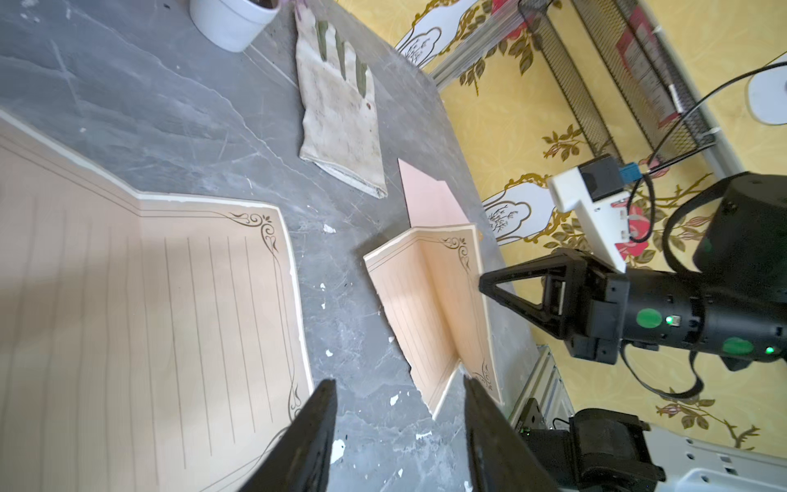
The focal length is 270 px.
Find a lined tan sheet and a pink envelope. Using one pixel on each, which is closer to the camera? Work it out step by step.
Lined tan sheet: pixel (424, 267), depth ≈ 31.8 cm
Pink envelope: pixel (433, 206), depth ≈ 47.5 cm
Comparison: 31.8 < 47.5
Closer to the camera: lined tan sheet
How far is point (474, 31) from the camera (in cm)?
70.5
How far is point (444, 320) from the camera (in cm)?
33.1
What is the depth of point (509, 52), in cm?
70.1
